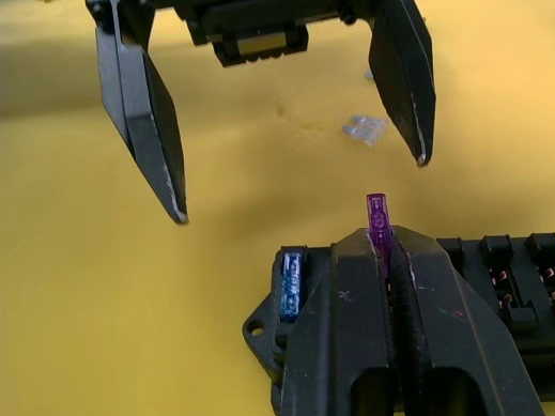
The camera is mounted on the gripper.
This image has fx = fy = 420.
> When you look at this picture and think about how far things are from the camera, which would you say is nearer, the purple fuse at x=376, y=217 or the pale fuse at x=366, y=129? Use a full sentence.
For the purple fuse at x=376, y=217 versus the pale fuse at x=366, y=129, closer to the camera is the purple fuse.
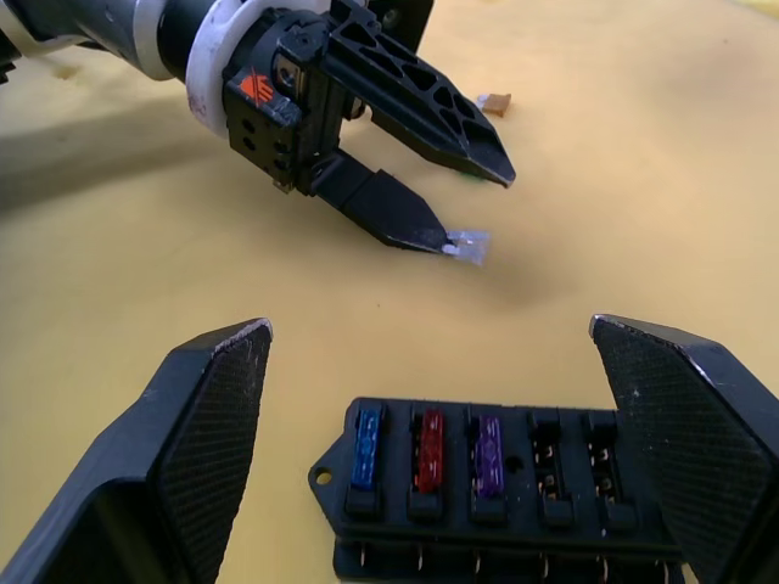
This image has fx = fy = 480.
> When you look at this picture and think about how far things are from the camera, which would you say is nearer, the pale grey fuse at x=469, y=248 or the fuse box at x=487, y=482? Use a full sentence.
For the pale grey fuse at x=469, y=248 versus the fuse box at x=487, y=482, closer to the camera is the fuse box.
